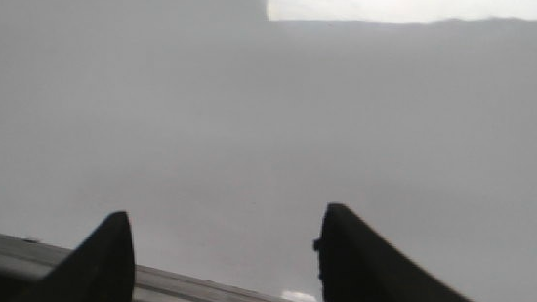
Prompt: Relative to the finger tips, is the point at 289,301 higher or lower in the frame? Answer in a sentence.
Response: In the frame, the point at 289,301 appears lower than the finger tips.

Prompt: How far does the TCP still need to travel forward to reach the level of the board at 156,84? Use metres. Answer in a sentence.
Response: The approach-axis offset between the TCP and the board at 156,84 is 0.182 metres.

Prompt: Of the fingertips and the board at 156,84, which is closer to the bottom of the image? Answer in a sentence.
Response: The fingertips are nearer the bottom of the image than the board at 156,84.

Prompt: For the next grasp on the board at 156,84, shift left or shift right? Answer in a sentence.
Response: Aligning the TCP with the board at 156,84 requires a shift to the left.

